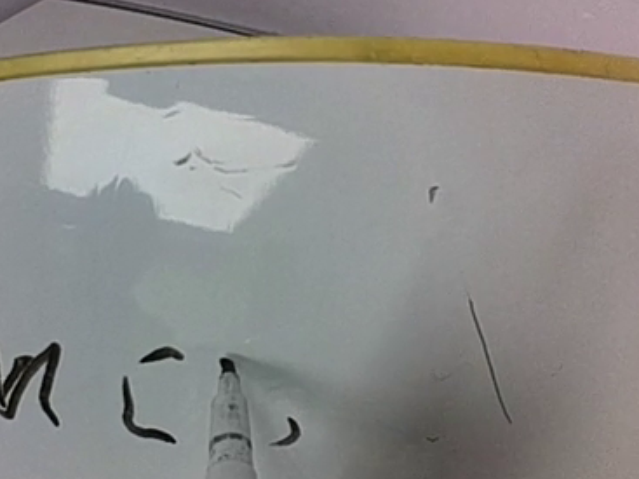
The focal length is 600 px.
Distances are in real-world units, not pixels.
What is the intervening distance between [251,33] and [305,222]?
54.8 cm

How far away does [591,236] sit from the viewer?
12.2cm

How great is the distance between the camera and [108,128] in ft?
0.404

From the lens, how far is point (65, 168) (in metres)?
0.125

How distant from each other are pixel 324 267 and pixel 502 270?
0.038 metres

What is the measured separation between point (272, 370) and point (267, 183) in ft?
0.136

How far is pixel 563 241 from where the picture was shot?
12.2cm

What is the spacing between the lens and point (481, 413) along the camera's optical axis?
0.131m

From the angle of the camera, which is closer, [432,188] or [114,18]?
[432,188]

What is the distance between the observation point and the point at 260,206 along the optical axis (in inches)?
4.91

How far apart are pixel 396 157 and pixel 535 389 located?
61mm

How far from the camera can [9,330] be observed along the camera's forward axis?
134 millimetres

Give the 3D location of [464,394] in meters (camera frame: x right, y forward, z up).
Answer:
(0.033, 0.130, -0.034)

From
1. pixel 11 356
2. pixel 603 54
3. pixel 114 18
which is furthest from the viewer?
pixel 114 18

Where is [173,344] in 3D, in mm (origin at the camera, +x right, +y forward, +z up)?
(-33, 132, -24)

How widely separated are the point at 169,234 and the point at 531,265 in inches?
3.08

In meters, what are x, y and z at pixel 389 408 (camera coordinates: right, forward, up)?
(0.016, 0.132, -0.038)

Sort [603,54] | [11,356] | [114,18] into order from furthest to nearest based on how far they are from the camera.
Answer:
1. [114,18]
2. [11,356]
3. [603,54]

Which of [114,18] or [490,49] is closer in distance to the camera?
[490,49]

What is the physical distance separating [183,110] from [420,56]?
0.163 ft

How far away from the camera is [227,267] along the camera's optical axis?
0.128 metres

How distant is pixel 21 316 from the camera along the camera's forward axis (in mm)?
133

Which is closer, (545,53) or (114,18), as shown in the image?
(545,53)
